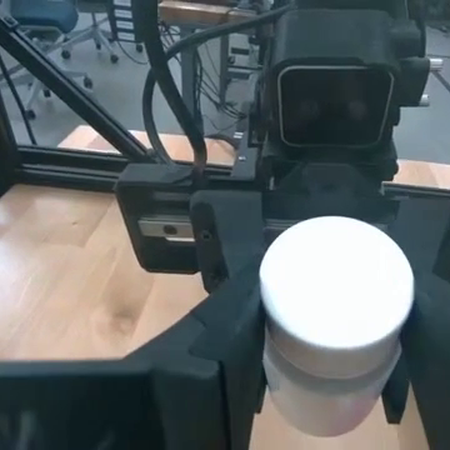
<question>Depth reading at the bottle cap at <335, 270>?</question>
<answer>9.3 cm</answer>
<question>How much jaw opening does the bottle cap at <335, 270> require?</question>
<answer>3.3 cm</answer>
